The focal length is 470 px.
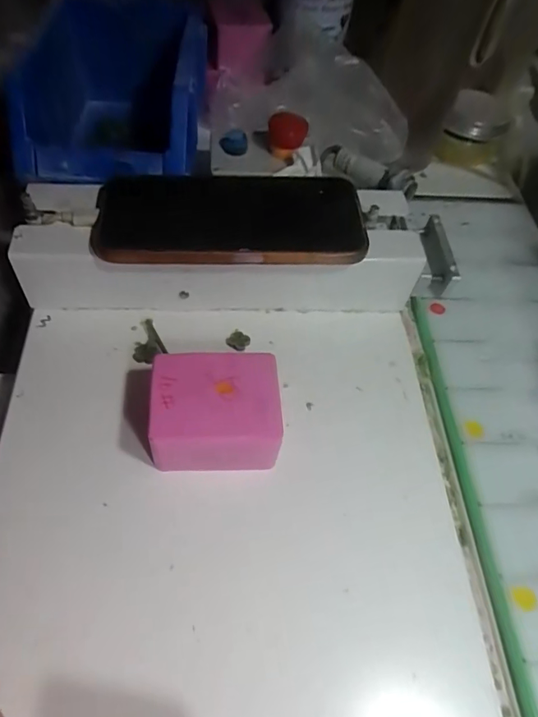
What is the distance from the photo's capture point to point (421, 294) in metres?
0.343

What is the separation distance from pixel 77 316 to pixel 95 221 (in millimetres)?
64

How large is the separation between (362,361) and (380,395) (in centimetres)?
2.7

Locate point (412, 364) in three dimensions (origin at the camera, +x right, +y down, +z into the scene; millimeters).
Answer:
(93, 7, 322)

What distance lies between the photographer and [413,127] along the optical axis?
0.518m

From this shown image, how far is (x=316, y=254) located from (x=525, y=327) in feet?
0.525

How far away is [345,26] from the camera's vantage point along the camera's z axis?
46.6 cm

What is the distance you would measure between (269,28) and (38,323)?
31.9 cm

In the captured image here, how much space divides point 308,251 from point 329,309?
2.46 inches

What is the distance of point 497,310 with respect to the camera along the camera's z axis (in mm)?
350

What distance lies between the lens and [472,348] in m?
0.324

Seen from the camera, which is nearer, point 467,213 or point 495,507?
point 495,507

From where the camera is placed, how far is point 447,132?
47.6cm

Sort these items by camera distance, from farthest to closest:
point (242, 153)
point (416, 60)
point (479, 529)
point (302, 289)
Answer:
point (416, 60), point (242, 153), point (302, 289), point (479, 529)

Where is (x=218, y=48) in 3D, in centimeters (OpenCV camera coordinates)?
(-4.6, -25.7, 44.5)

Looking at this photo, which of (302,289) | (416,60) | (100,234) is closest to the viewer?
(100,234)

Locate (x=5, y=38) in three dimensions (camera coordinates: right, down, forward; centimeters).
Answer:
(-37.6, -44.3, 71.7)

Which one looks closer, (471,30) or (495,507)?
(495,507)

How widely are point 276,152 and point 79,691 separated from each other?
1.217 feet

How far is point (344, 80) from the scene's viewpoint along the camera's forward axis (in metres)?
0.426

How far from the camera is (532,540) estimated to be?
0.804ft

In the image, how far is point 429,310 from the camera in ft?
1.122

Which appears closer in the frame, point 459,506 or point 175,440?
point 175,440
